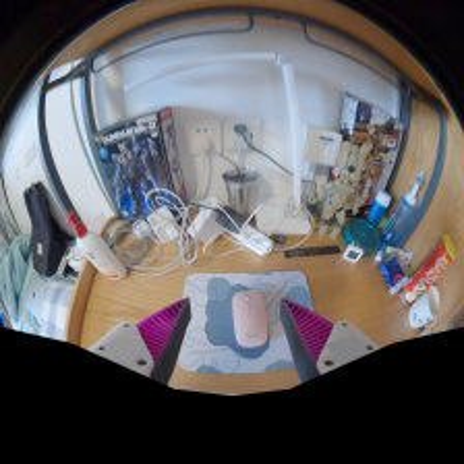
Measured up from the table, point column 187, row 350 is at 0 millimeters.
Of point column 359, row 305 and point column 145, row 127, point column 145, row 127 is higher.
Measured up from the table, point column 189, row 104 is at 302 millimeters.
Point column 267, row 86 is 341 millimeters above the table.
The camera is 348 millimeters above the table.
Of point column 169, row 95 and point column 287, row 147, point column 287, row 147 is lower.
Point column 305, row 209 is 32 millimeters above the table.
